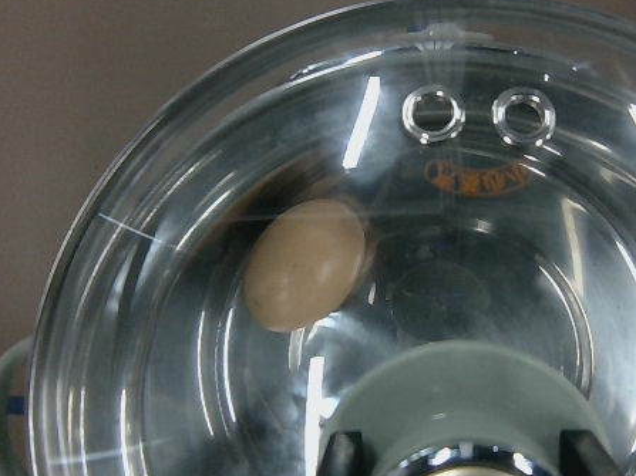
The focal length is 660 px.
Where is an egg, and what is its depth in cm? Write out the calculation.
Location: (305, 263)
Edge pixels: (247, 302), (361, 226)
Size in the image = √((361 − 247)² + (302 − 226)²) = 137 px
Physical size ≈ 5.2 cm
Depth = focal length × physical size ÷ size in the image = 660 × 5.2 ÷ 137 = 25.1 cm
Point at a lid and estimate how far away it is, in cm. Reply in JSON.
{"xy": [524, 185], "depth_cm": 23.6}
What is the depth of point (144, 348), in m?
0.21
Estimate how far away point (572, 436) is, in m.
0.14
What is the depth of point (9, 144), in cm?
32.7
